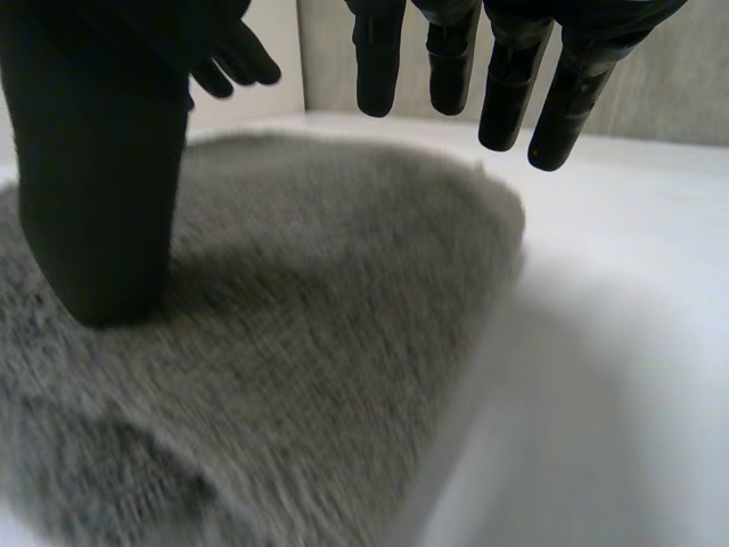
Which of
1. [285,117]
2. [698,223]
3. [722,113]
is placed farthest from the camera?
[285,117]

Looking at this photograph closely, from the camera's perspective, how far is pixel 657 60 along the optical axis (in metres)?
0.510

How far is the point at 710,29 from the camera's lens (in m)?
0.472

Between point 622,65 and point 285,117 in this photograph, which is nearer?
point 622,65

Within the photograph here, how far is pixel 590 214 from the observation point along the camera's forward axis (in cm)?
34.2

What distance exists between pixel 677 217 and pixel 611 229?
0.205ft

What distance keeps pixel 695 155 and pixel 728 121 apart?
5.6cm

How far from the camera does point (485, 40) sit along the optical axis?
0.632 metres

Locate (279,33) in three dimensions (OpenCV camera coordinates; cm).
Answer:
(-14.8, -43.3, 81.8)

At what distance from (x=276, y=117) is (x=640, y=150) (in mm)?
612

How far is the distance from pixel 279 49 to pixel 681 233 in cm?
74.5

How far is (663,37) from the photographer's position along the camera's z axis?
49.9cm

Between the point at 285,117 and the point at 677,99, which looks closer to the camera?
the point at 677,99

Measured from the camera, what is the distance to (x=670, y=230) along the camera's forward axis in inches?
12.19

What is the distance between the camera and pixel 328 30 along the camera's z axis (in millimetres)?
814

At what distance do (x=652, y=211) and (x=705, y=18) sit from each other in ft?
0.956

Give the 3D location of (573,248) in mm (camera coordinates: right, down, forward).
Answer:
(139, -14, 292)

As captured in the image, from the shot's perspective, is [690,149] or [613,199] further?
[690,149]

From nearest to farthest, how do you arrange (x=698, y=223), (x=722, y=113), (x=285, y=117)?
(x=698, y=223)
(x=722, y=113)
(x=285, y=117)

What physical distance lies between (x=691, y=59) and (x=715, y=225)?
28.8cm

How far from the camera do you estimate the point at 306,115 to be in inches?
35.45

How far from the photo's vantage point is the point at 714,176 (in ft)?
1.371

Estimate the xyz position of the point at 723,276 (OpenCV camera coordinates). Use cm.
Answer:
(20.6, 0.4, 25.2)
